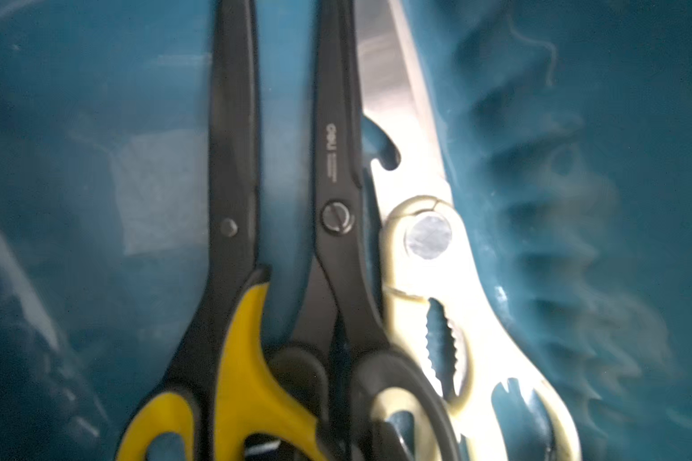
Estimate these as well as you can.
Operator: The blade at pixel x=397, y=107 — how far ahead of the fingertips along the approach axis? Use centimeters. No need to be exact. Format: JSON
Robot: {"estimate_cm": 3}
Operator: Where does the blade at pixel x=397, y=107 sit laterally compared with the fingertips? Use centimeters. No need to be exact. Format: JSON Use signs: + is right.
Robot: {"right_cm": 2}
